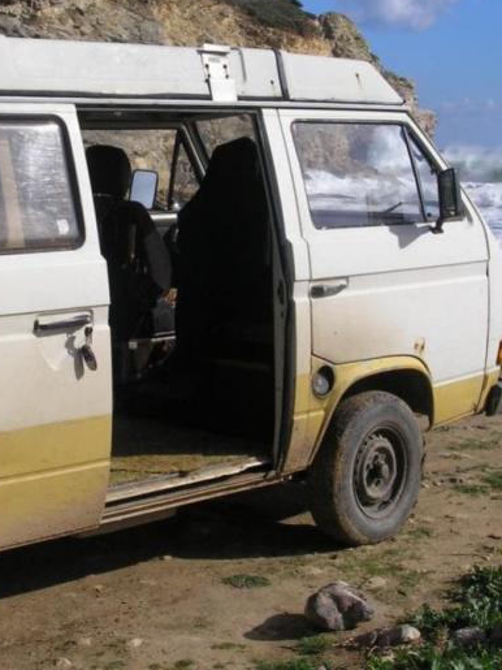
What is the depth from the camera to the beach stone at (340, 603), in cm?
520.3
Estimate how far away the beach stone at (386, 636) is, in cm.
489.8
